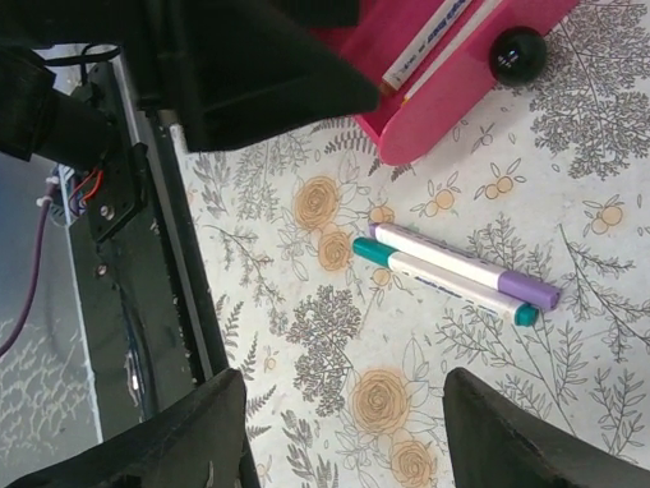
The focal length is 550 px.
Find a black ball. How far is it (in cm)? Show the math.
Position in the image: (519, 47)
Endpoints: (489, 56), (547, 56)
Apparent size = 547 - 489 = 58 px
Physical size ~ 2.9 cm
Depth = focal length * physical size / apparent size = 550 * 2.9 / 58 = 27.5 cm
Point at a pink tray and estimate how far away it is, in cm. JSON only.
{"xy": [406, 127], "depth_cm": 31.4}
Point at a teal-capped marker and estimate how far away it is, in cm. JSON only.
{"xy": [478, 294], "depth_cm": 30.1}
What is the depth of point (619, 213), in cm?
27.7
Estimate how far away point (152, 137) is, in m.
0.511
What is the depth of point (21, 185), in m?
0.643
